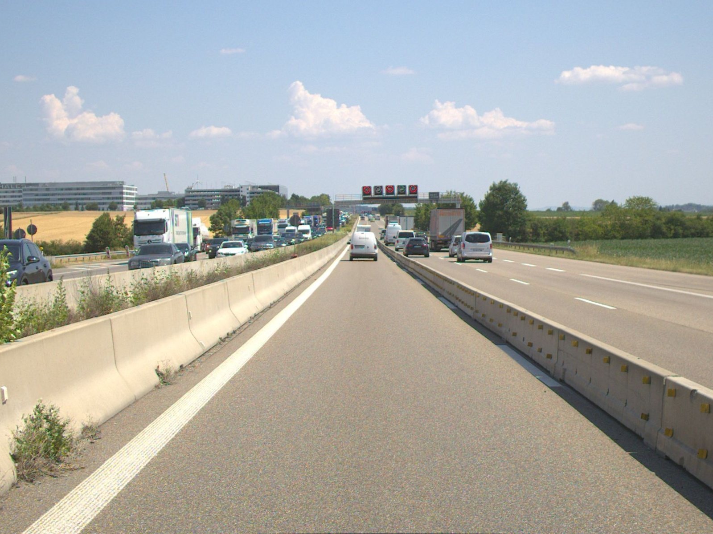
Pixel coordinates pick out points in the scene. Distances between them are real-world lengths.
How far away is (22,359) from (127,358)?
403 cm

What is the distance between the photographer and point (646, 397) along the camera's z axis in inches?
470

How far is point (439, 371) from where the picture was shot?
1795cm

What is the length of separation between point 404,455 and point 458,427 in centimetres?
175

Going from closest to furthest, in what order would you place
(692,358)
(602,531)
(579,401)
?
(602,531), (579,401), (692,358)

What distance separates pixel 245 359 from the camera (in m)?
19.7

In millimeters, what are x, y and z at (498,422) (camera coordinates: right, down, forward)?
(1192, 1302, 12825)

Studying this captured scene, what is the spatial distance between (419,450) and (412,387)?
15.7 ft

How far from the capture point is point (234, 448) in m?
11.4

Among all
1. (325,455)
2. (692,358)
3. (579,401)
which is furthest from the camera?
(692,358)

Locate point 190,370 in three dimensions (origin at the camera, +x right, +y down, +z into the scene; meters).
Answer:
(-1.88, 1.16, 17.36)

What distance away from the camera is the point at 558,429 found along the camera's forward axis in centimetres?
1248

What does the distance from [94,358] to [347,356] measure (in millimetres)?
7588

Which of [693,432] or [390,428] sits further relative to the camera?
[390,428]

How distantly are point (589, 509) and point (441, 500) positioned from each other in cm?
89

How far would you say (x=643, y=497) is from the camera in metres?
9.15

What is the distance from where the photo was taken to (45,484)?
9.41 meters

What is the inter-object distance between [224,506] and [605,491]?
2370 millimetres

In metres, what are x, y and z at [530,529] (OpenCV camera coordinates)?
(0.93, 1.39, 8.13)

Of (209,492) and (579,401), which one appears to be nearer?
(209,492)

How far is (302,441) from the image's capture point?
1164cm

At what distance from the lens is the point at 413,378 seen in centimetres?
1696
